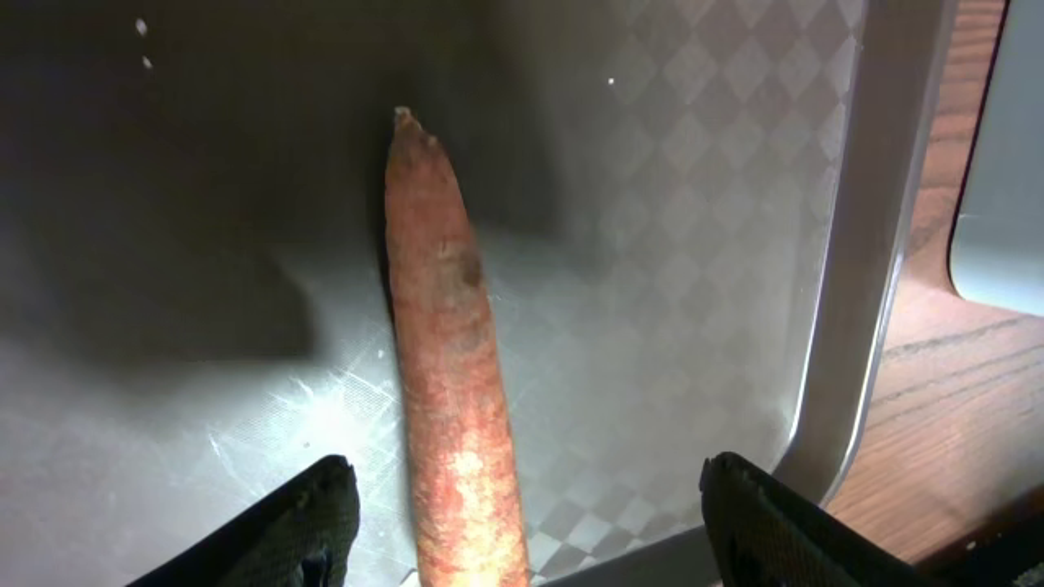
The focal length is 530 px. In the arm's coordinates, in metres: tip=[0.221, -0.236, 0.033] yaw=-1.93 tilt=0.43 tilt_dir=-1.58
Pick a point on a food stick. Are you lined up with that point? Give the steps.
Food stick: pixel (449, 359)
Going straight down, the gripper lands at: (486, 428)
Error right in the image ≈ -0.007 m
Error up in the image ≈ 0.016 m
Image right, in the arm's axes = (cos(yaw), sin(yaw)) = (cos(-1.93), sin(-1.93)) = (-0.352, -0.936)
Image up, in the arm's axes = (-sin(yaw), cos(yaw)) = (0.936, -0.352)
Move = error right * image right + error up * image up = -0.007 * (-0.352, -0.936) + 0.016 * (0.936, -0.352) = (0.017, 0.001) m
Target = tip + move = (0.221, -0.236) + (0.017, 0.001) = (0.238, -0.235) m
Length of the move = sqrt(0.017^2 + 0.001^2) = 0.017 m
Lined up (within 0.02 m)? 0.017 < 0.02, so yes
